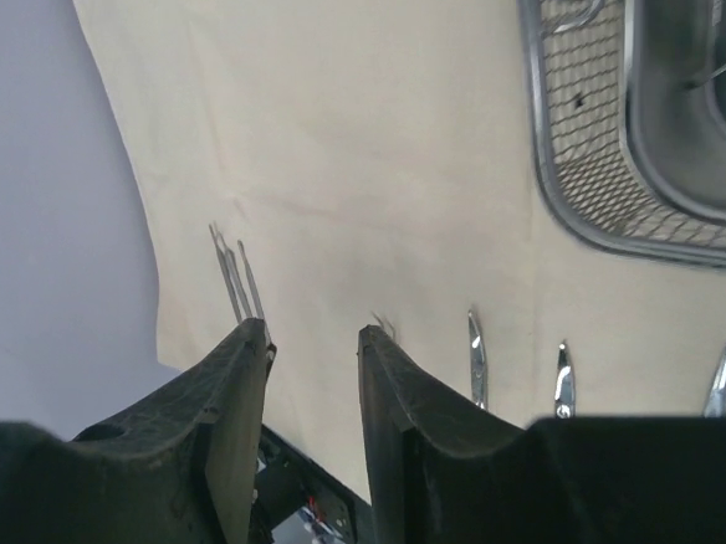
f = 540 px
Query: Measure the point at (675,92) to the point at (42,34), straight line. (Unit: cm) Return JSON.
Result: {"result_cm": 68.5}
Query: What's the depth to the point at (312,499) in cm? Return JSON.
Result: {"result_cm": 62.3}
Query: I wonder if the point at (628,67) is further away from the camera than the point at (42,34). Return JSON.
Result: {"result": false}
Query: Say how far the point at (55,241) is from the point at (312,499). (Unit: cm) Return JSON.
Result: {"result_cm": 46.3}
